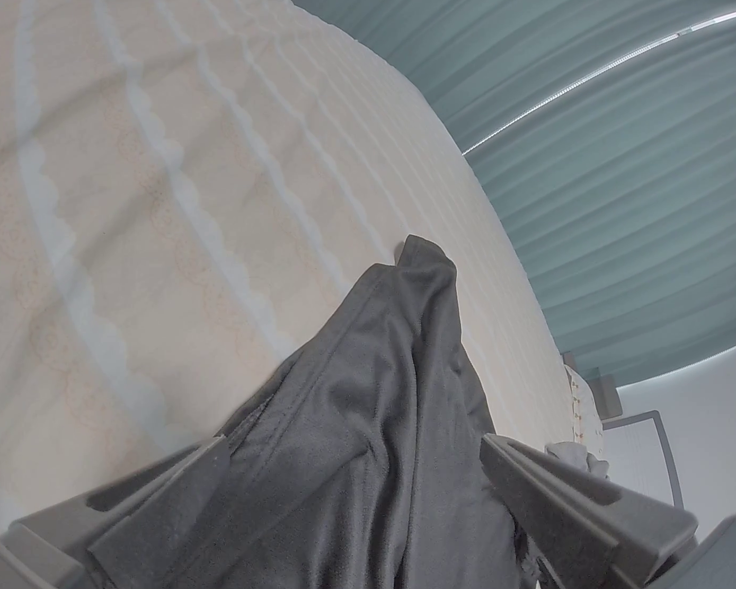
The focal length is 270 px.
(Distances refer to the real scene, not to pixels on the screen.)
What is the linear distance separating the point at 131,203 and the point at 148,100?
89mm

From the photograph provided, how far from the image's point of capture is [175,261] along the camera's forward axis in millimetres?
119

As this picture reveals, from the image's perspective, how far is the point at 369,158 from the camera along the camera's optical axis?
1.080 feet

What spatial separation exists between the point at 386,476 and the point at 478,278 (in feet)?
1.317

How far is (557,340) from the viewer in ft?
4.871

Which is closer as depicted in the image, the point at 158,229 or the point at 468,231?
the point at 158,229

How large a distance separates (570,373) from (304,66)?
5.160ft

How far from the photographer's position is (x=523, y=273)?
3.523 feet

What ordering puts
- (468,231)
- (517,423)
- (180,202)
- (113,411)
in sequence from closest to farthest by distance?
(113,411) → (180,202) → (517,423) → (468,231)

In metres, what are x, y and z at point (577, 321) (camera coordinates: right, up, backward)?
(1.229, -0.145, -1.380)

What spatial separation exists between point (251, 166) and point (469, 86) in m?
1.552

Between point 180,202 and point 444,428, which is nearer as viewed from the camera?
point 180,202

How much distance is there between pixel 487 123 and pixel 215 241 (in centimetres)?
156.3

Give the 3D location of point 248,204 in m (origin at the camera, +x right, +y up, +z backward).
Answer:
(-0.077, 0.060, -0.166)

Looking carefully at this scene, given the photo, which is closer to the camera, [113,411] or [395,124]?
[113,411]

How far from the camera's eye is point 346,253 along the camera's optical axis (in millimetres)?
221

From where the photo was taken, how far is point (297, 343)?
0.512 ft

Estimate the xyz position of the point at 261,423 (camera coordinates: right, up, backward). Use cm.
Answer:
(-5.1, -6.1, -11.7)

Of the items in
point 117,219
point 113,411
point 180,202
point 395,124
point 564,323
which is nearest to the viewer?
point 113,411

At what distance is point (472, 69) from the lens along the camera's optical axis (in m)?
1.148

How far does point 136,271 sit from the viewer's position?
0.337ft

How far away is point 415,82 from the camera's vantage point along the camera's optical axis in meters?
1.311

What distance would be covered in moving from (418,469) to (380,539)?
0.174 feet
